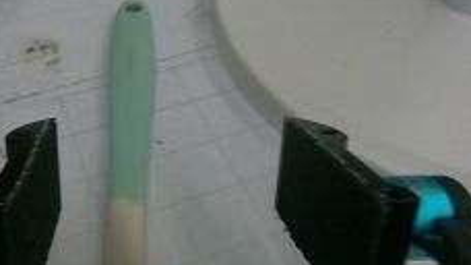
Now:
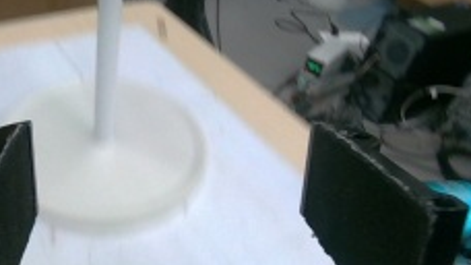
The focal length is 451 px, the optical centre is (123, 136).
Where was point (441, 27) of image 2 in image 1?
out of view
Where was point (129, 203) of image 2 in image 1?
out of view
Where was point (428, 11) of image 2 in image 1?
out of view
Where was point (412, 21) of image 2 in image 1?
out of view
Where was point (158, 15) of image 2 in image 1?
out of view
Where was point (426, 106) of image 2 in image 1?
out of view
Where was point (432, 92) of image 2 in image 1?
out of view
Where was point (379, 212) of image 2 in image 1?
on the gripper
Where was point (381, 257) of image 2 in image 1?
on the gripper
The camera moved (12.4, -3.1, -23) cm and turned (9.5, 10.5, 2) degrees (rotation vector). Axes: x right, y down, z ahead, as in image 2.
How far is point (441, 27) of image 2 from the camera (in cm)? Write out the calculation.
Match in image 1: out of view, so can't triangulate
Depth by eye: about 137.6 cm
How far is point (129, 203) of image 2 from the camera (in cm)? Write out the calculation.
Match in image 1: out of view, so can't triangulate
Depth by eye: about 38.3 cm
